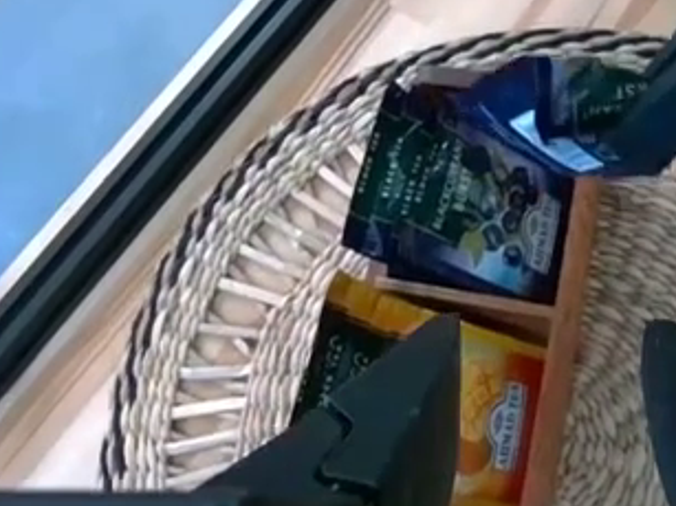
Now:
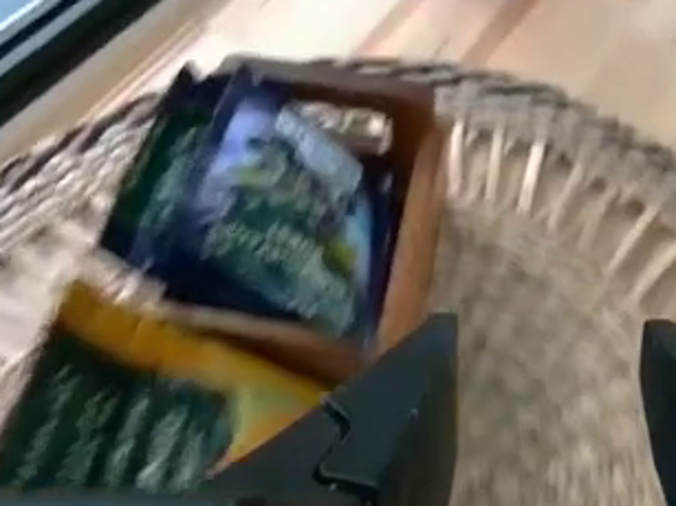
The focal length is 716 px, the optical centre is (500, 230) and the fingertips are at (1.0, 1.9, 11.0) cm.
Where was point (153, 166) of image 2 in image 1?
[374, 172]
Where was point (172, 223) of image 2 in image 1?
[393, 218]
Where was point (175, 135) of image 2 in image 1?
[387, 144]
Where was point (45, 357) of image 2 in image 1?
[322, 326]
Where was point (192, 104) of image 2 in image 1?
[398, 117]
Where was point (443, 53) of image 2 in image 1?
[602, 15]
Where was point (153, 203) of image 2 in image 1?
[378, 201]
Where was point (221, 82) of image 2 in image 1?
[419, 96]
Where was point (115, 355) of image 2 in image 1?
[366, 324]
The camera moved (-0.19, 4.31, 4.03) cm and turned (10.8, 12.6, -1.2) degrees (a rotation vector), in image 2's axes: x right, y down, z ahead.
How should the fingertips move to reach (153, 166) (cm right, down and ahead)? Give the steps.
Match in image 1: (374, 172)
Lens distortion: small
Without the rotation = (374, 172) rotated by (-10.8, -12.6, 1.2) degrees = (201, 304)
Disparity in y = 304 - 166 = 138 px
Pixels from centre = 304 - 230 = 74 px
Depth = (focal length × move down - pixels from centre × move ahead) / disparity = (716 × 4.31 - 74 × 4.03) / 138 = (3085.96 - 298.22) / 138 = 2787.74 / 138 = 20.2 cm
Right of the camera = (x - centre x) × depth / focal length = (153 - 500) × 20.2 / 716 = -9.8 cm
Down from the camera = (y - centre y) × depth / focal length = (166 - 230) × 20.2 / 716 = -1.8 cm
From the fingertips = (right, down, depth) - fingertips = (-9.8, -1.8, 20.2) - (1.0, 1.9, 11.0) = (-10.8, -3.7, 9.2) cm
Between the fingers? no
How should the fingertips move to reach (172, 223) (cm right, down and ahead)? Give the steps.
Match in image 1: (393, 218)
Lens distortion: small
Without the rotation = (393, 218) rotated by (-10.8, -12.6, 1.2) degrees = (219, 354)
Disparity in y = 354 - 223 = 131 px
Pixels from centre = 354 - 230 = 124 px
Depth = (focal length × move down - pixels from centre × move ahead) / disparity = (716 × 4.31 - 124 × 4.03) / 131 = (3085.96 - 499.72) / 131 = 2586.24 / 131 = 19.7 cm
Right of the camera = (x - centre x) × depth / focal length = (172 - 500) × 19.7 / 716 = -9.0 cm
Down from the camera = (y - centre y) × depth / focal length = (223 - 230) × 19.7 / 716 = -0.2 cm
From the fingertips = (right, down, depth) - fingertips = (-9.0, -0.2, 19.7) - (1.0, 1.9, 11.0) = (-10.0, -2.1, 8.7) cm
Between the fingers? no
